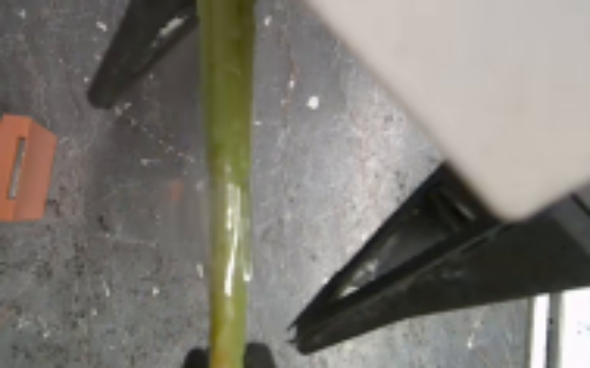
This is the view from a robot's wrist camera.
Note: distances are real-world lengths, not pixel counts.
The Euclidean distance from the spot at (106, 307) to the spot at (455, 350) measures 20.1 centimeters.
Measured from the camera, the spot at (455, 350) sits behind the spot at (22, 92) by 6.2 centimeters.
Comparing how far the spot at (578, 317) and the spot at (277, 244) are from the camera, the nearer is the spot at (277, 244).
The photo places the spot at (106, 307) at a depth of 26.0 centimeters.
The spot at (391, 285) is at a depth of 13.0 centimeters.
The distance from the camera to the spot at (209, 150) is 7.8 centimeters.
